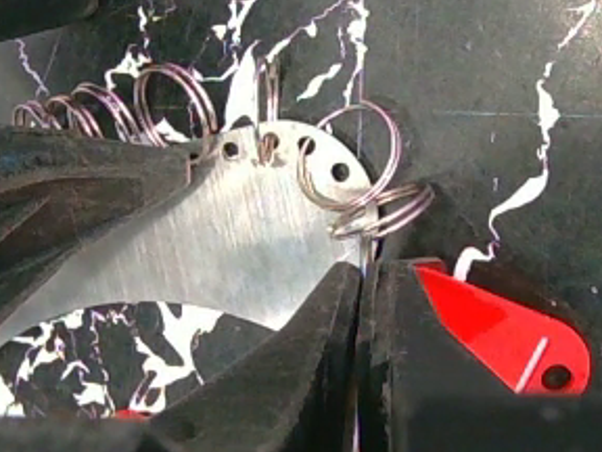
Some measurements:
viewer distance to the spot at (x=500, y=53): 6.3 in.
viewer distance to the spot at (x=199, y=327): 7.8 in.
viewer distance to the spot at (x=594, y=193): 6.1 in.
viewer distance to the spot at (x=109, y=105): 7.9 in.
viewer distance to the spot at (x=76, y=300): 8.3 in.
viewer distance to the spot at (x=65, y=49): 8.0 in.
